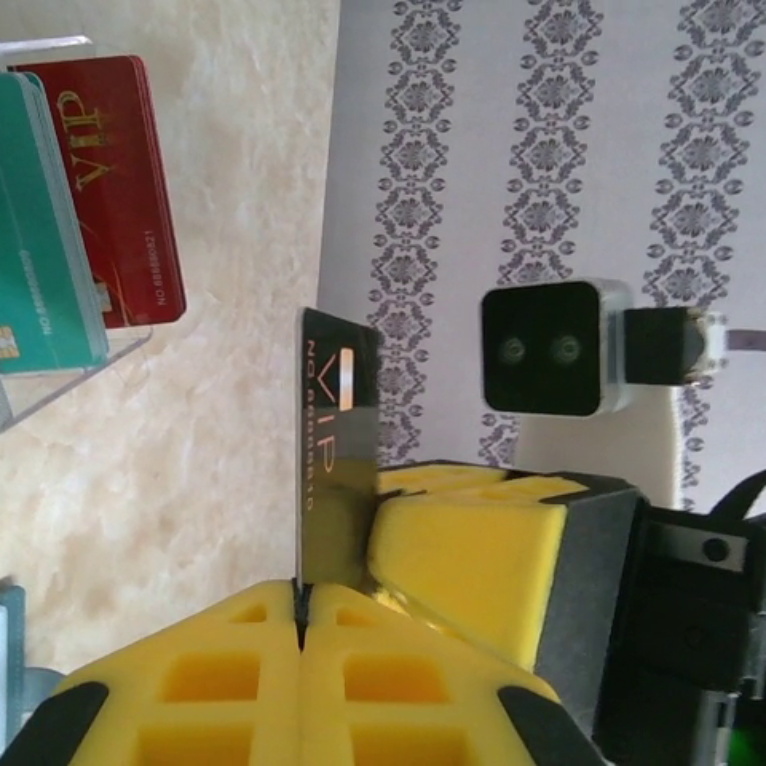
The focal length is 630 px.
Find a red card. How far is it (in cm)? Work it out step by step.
Location: (101, 96)
Opposite edges: (78, 61), (169, 322)
Apparent span = √((169 − 78)² + (322 − 61)²) = 276 px
Real span ≈ 8.6 cm
Distance = focal length × real span / apparent span = 630 × 8.6 / 276 = 19.6 cm
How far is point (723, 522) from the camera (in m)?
0.161
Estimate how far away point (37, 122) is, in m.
0.167
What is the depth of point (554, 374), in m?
0.190
